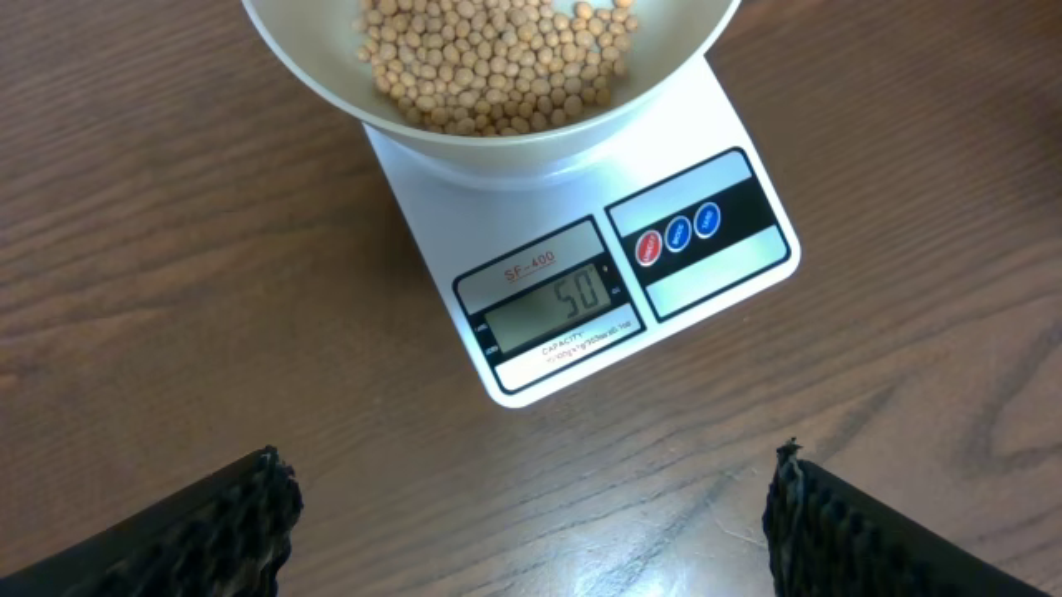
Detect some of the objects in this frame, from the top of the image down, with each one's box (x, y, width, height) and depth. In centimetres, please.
- white bowl: [244, 0, 496, 171], 19.5 cm
- white digital kitchen scale: [367, 61, 433, 347], 23.2 cm

